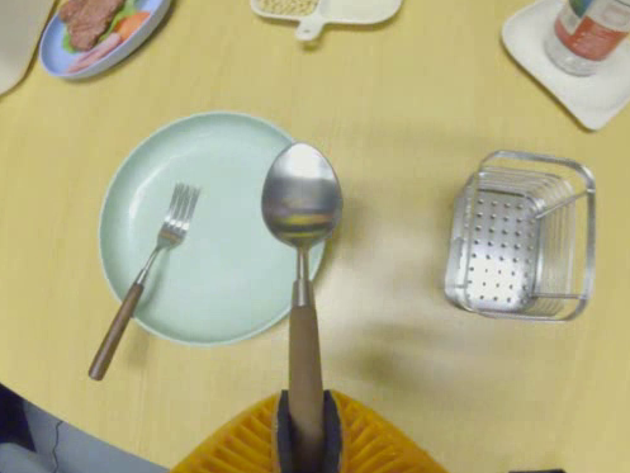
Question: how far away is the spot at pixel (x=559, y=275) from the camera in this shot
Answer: 26.9 centimetres

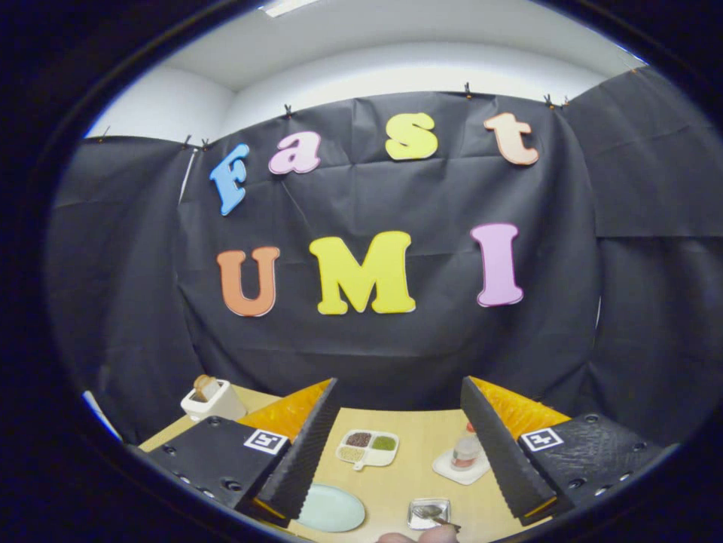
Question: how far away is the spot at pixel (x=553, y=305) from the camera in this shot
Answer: 63.9 centimetres

